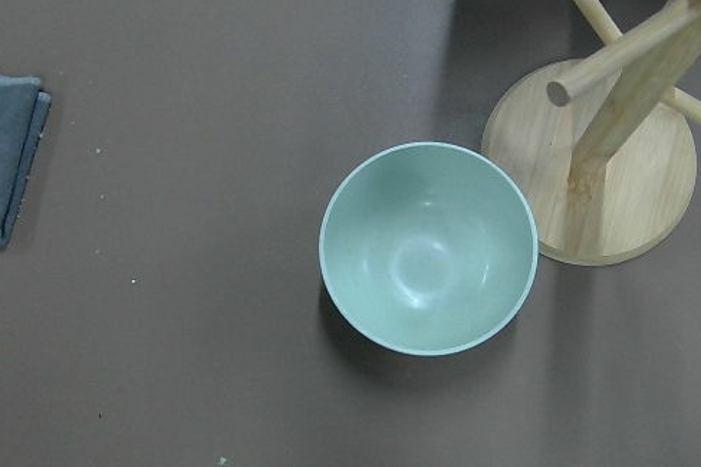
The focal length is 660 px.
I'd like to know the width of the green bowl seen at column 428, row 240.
13.4 centimeters
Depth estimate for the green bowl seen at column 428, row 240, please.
45.6 centimeters
